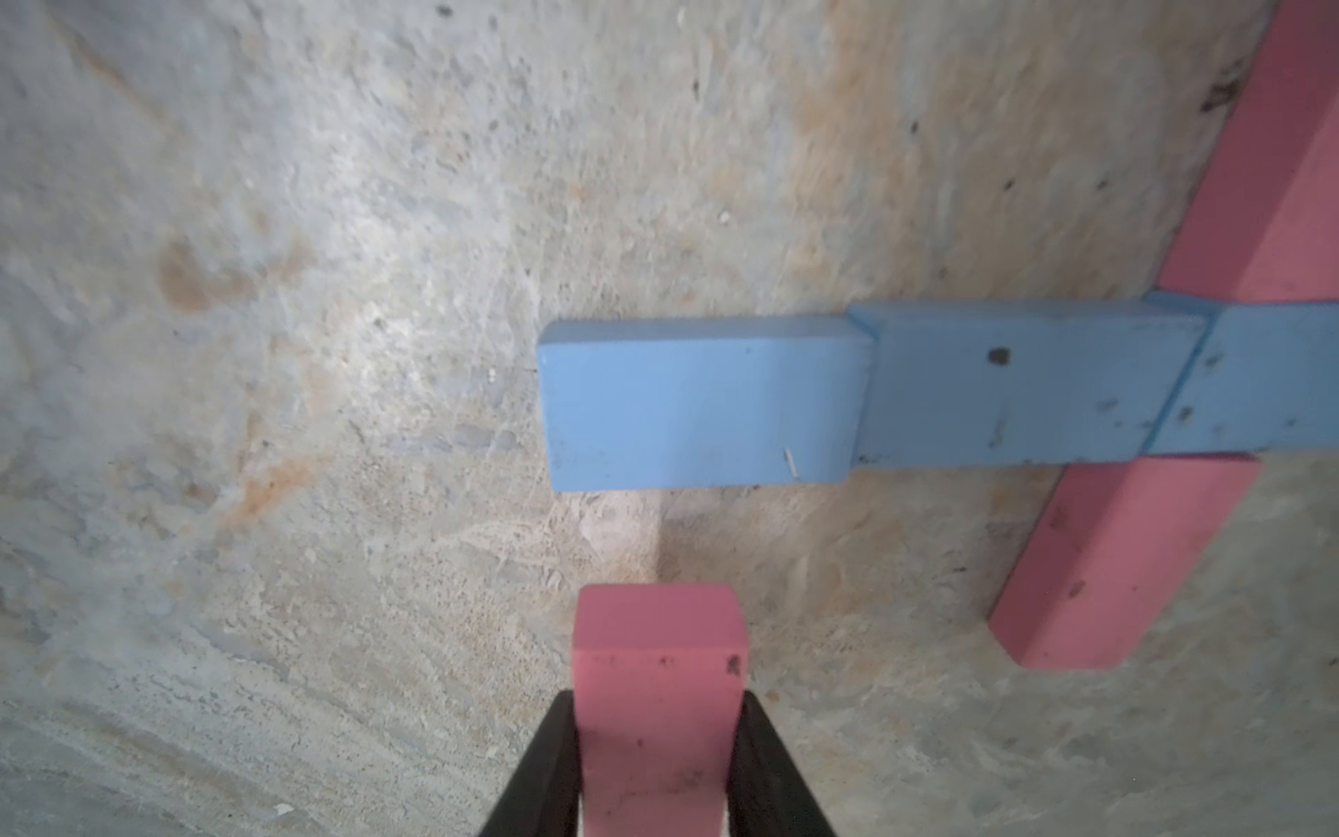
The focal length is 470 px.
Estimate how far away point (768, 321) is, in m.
0.092
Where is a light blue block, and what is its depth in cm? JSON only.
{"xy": [676, 402], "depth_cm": 8.8}
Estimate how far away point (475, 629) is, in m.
0.130
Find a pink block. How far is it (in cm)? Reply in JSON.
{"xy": [657, 637], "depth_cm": 7.7}
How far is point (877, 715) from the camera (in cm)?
15.6
